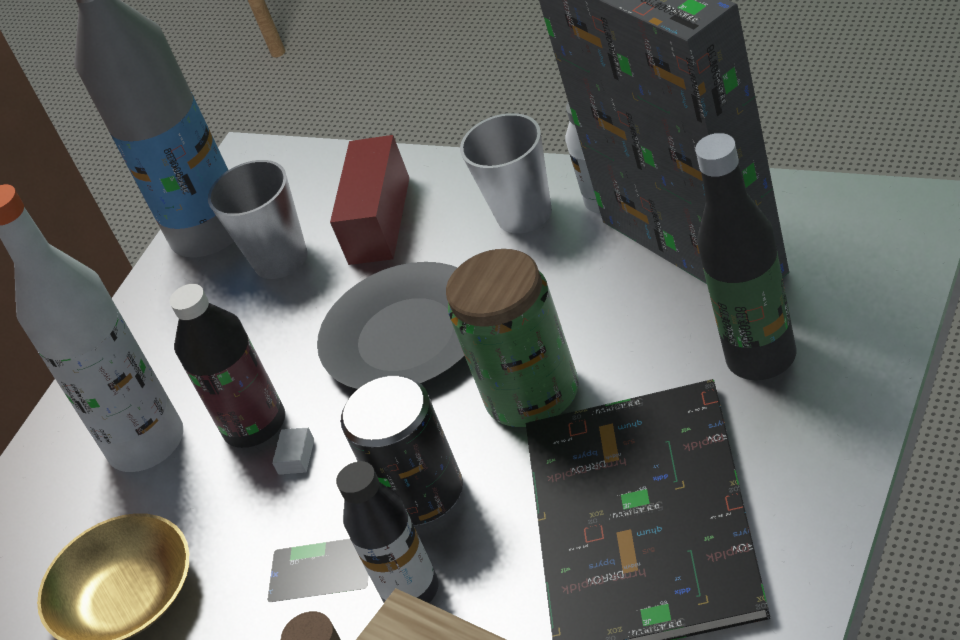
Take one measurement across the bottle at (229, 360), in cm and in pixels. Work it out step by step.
Actual span ≈ 6.0 cm
Edge pixels: (191, 380), (253, 348)
Span in the image = √((253 - 191)² + (380 - 348)²) = 70 px
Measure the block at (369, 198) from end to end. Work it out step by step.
Actual span ≈ 13.3 cm
Edge pixels: (357, 263), (382, 136)
Span in the image = √((382 - 357)² + (263 - 136)²) = 129 px
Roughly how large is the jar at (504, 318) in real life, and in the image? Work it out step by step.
Actual span ≈ 14.9 cm
Edge pixels: (481, 252), (540, 418)
Span in the image = √((540 - 481)² + (418 - 252)²) = 176 px
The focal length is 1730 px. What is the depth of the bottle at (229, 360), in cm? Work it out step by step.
Distance = focal length · actual span / span in the image = 1730 · 6.0 / 70 = 148.3 cm
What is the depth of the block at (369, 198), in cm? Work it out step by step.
Distance = focal length · actual span / span in the image = 1730 · 13.3 / 129 = 178.4 cm
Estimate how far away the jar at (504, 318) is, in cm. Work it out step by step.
Distance = focal length · actual span / span in the image = 1730 · 14.9 / 176 = 146.5 cm
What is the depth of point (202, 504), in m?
1.507
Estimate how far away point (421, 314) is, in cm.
159.8
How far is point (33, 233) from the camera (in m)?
1.400
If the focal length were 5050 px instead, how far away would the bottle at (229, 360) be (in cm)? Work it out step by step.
Distance = focal length · actual span / span in the image = 5050 · 6.0 / 70 = 432.9 cm
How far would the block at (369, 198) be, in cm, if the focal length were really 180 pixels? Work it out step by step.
Distance = focal length · actual span / span in the image = 180 · 13.3 / 129 = 18.6 cm
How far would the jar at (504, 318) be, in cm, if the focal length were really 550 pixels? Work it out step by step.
Distance = focal length · actual span / span in the image = 550 · 14.9 / 176 = 46.6 cm
